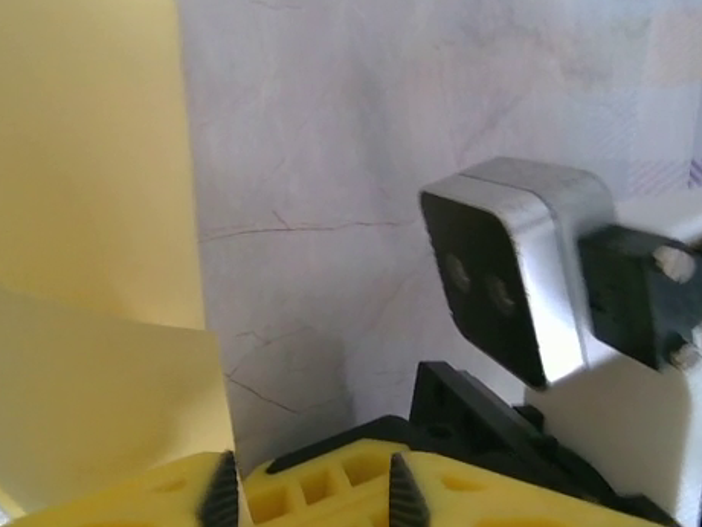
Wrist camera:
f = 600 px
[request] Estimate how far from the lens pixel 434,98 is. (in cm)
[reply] 20.4
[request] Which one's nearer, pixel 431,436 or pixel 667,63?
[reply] pixel 431,436
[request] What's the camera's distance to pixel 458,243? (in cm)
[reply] 13.5
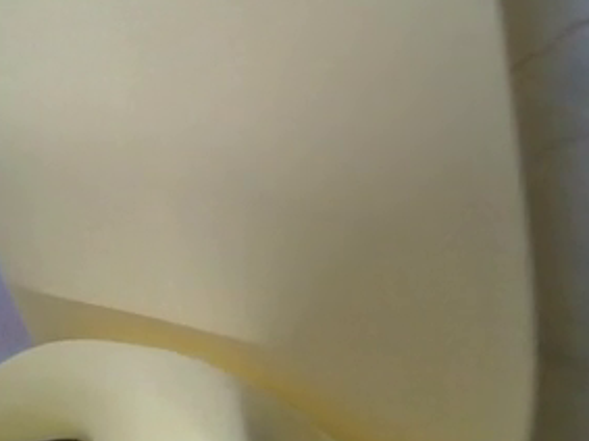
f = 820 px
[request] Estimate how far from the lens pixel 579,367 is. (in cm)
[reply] 5.9
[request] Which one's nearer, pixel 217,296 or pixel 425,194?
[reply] pixel 425,194
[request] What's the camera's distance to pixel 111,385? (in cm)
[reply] 11.3
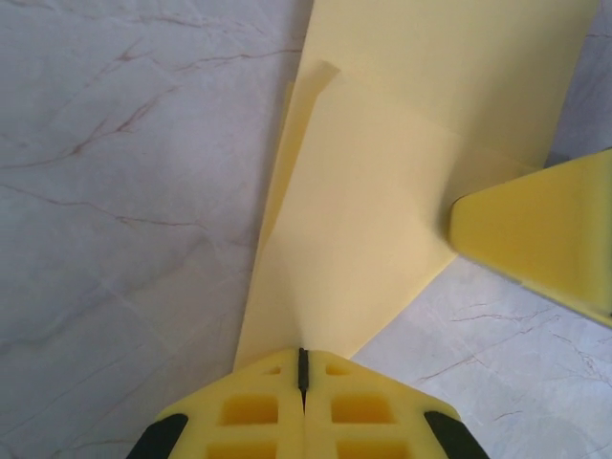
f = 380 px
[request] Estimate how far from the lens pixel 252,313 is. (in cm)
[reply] 8.7
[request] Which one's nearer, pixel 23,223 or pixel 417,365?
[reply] pixel 23,223
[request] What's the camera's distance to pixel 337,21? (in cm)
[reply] 8.4
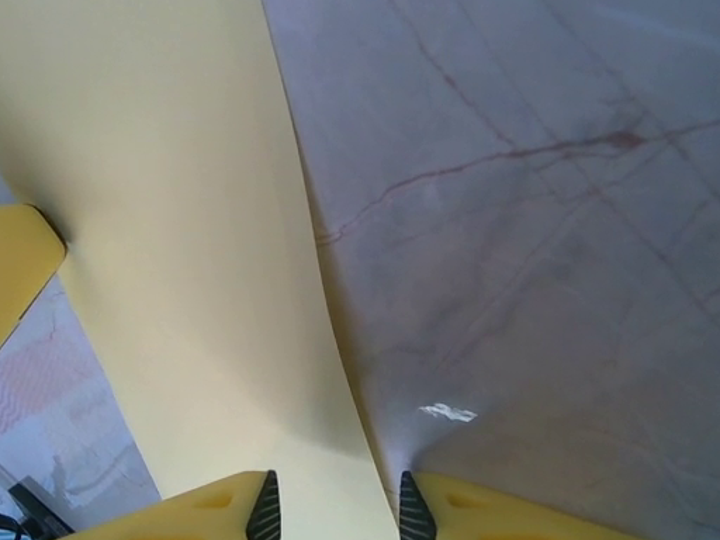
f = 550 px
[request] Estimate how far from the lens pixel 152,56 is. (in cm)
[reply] 7.9
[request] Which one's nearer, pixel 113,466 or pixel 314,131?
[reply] pixel 314,131
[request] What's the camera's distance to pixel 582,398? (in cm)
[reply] 6.3
